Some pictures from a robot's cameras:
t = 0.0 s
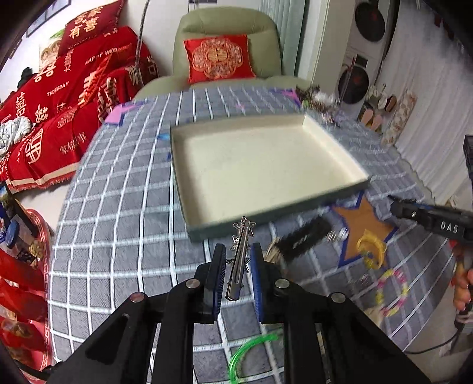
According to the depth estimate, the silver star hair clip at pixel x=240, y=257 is 12 centimetres from the camera.
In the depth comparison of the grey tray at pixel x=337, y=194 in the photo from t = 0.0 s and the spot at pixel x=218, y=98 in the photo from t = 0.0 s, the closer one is the grey tray at pixel x=337, y=194 in the photo from t = 0.0 s.
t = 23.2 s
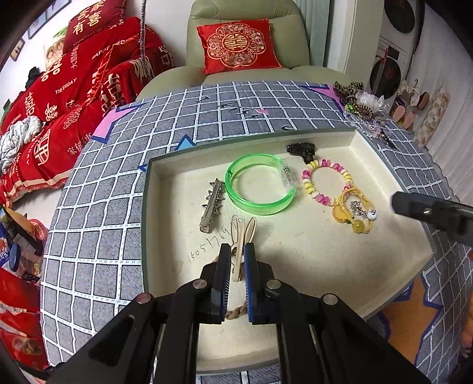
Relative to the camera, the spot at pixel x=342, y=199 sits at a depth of 17 centimetres.
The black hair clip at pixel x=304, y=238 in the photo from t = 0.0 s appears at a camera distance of 20 centimetres.
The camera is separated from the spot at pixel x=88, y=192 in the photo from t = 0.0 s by 23 centimetres.
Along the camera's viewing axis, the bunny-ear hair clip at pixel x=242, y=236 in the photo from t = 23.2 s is 16 centimetres out.
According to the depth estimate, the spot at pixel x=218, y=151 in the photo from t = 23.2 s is 20 centimetres from the camera.
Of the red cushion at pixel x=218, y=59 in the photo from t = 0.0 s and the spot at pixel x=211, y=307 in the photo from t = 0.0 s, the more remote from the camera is the red cushion at pixel x=218, y=59 in the photo from t = 0.0 s.
